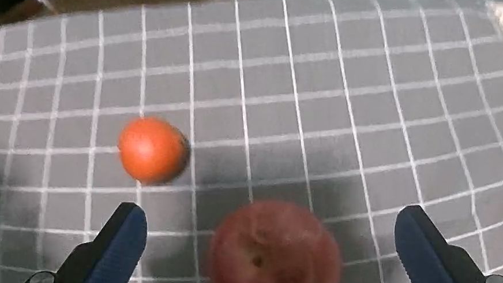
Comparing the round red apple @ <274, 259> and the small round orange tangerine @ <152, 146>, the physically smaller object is the small round orange tangerine.
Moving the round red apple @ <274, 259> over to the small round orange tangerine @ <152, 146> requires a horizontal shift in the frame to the left.
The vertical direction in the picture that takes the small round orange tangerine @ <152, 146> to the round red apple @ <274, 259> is down.
